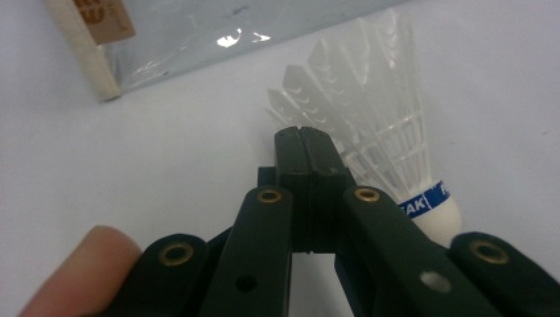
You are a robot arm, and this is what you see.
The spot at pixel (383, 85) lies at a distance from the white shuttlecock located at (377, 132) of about 0.03 metres.
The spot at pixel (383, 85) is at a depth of 0.13 metres.
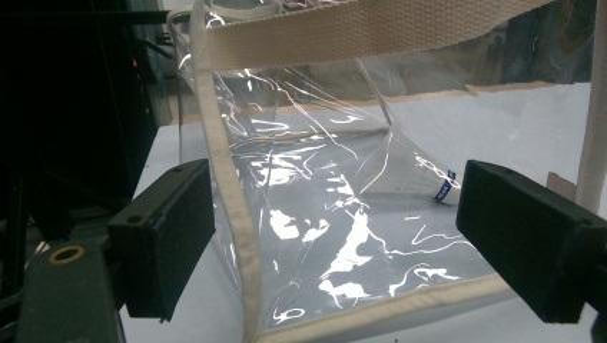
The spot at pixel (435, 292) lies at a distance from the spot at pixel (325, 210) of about 0.11 metres.
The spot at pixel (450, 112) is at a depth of 0.49 metres.
